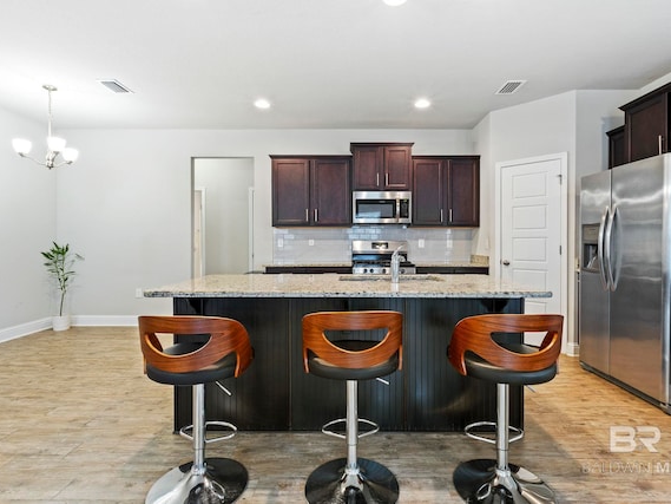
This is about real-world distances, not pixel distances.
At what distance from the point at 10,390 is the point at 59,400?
0.58 m

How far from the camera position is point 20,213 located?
486cm

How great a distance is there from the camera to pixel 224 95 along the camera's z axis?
4.04 meters

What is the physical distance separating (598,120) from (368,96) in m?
2.37

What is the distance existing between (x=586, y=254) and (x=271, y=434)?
9.90ft

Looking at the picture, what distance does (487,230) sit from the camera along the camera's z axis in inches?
186

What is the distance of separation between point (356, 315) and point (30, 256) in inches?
203

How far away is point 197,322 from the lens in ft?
5.54

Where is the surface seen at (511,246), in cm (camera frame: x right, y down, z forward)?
(200, -7, 428)

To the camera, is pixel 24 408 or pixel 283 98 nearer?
pixel 24 408

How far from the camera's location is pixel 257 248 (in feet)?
17.4

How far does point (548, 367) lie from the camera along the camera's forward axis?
162 centimetres

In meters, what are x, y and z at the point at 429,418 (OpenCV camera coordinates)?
(0.58, 1.01, 2.31)

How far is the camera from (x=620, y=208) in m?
2.89

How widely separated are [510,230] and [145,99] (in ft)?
13.9

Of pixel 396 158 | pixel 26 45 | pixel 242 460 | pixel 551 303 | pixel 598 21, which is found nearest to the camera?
pixel 242 460

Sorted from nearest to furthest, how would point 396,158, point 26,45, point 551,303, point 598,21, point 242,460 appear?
point 242,460 → point 598,21 → point 26,45 → point 551,303 → point 396,158

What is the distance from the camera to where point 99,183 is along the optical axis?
17.8ft

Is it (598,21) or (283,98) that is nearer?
(598,21)

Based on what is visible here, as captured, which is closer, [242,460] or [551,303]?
[242,460]

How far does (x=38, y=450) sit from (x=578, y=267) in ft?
14.7

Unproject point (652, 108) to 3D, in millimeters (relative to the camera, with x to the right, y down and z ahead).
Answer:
(2659, -1205, 3114)

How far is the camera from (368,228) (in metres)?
5.25
